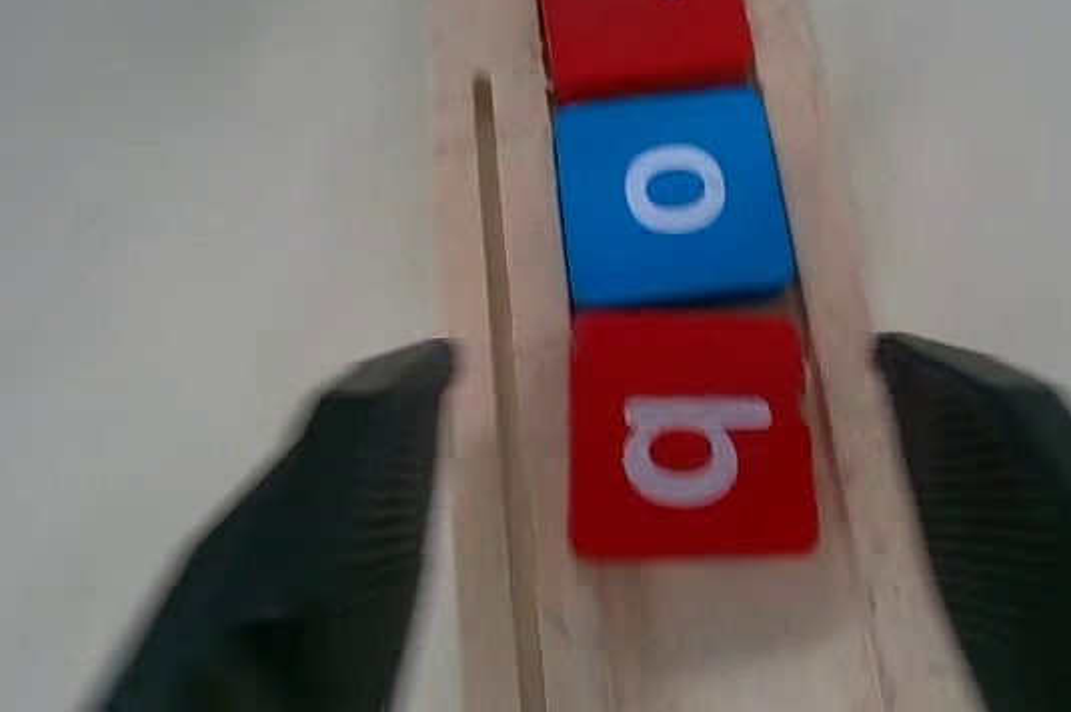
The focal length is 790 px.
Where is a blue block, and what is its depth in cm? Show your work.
Position in the image: (673, 217)
Endpoints: (563, 210), (778, 187)
Apparent size = sqrt((778 - 563)**2 + (210 - 187)**2) = 216 px
Physical size ~ 3.2 cm
Distance from the camera = focal length * physical size / apparent size = 790 * 3.2 / 216 = 11.7 cm
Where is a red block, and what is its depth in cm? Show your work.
Position in the image: (691, 467)
Endpoints: (687, 315), (694, 555)
Apparent size = sqrt((694 - 687)**2 + (555 - 315)**2) = 240 px
Physical size ~ 3.1 cm
Distance from the camera = focal length * physical size / apparent size = 790 * 3.1 / 240 = 10.2 cm
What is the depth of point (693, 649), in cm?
10.5
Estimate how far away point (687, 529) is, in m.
0.099
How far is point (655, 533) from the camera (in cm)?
9.9
